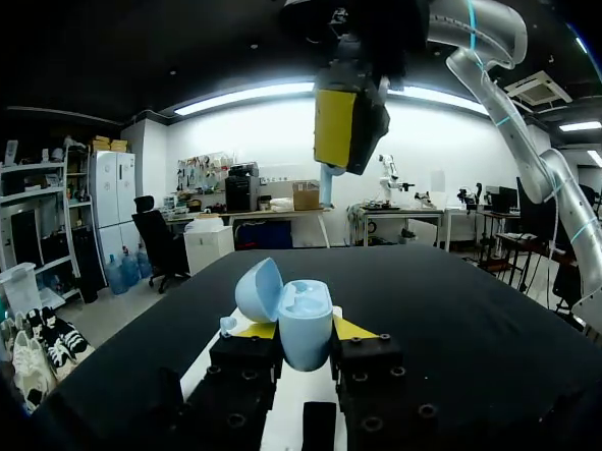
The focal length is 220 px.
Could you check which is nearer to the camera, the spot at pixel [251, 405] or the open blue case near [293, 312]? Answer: The spot at pixel [251, 405].
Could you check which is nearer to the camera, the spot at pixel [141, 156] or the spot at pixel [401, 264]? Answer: The spot at pixel [401, 264].
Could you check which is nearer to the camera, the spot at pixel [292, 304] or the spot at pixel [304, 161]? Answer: The spot at pixel [292, 304].
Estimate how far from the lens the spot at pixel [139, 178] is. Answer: 8.9 ft.
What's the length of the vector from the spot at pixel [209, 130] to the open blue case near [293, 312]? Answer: 12.5 ft.
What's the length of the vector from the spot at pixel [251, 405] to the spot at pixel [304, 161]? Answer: 10.3 ft.
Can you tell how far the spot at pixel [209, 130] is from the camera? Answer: 10.3 ft.
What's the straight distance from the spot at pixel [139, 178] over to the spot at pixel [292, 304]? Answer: 12.5 ft.
